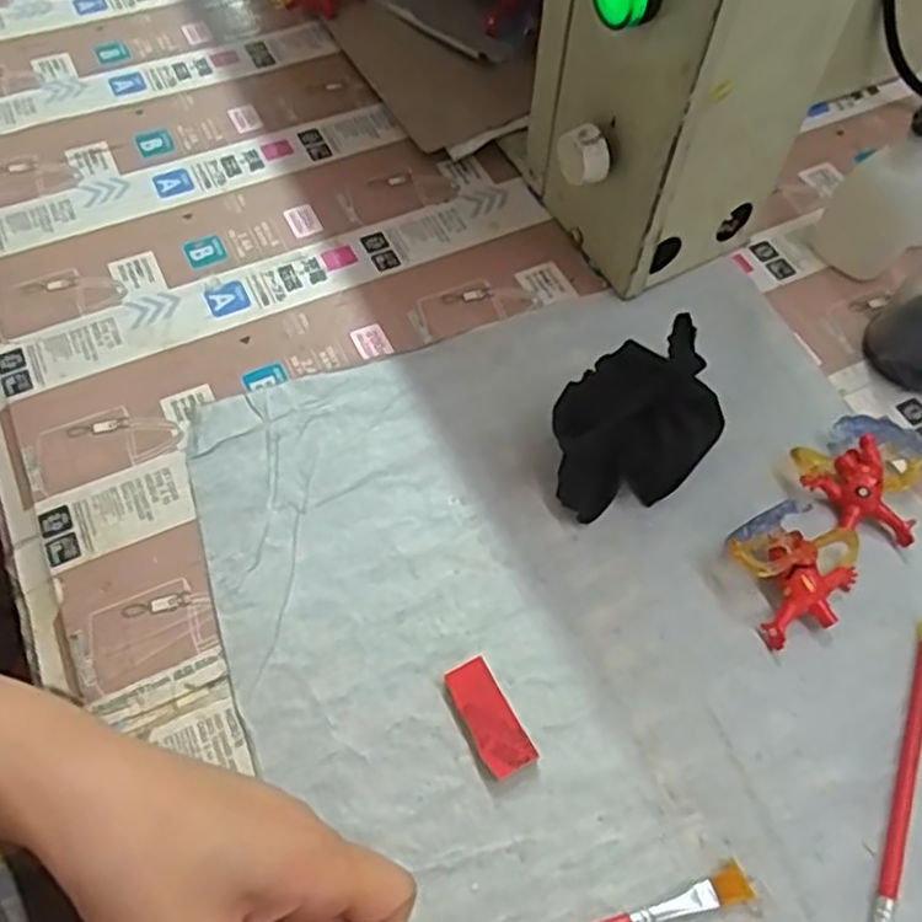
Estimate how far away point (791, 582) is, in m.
0.320
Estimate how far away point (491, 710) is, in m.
0.304
